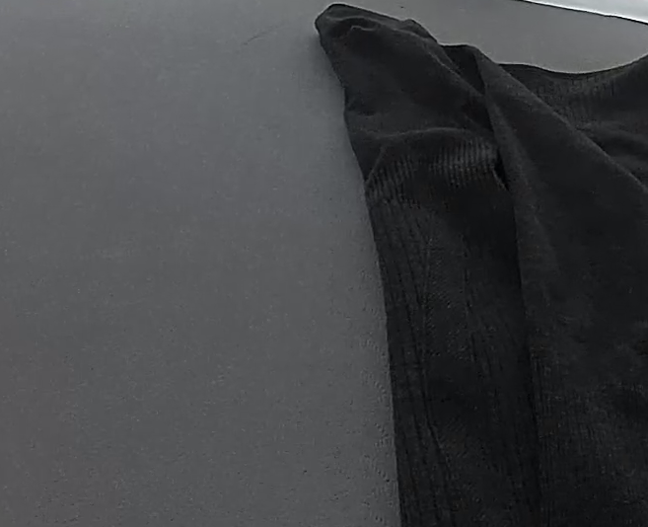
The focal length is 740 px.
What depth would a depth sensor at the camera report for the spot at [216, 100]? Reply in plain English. Depth: 16.9 inches.
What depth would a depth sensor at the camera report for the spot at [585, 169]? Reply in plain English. Depth: 14.4 inches.
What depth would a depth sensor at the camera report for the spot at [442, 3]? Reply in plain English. Depth: 23.0 inches.
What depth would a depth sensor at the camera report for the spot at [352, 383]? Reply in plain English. Depth: 10.9 inches.
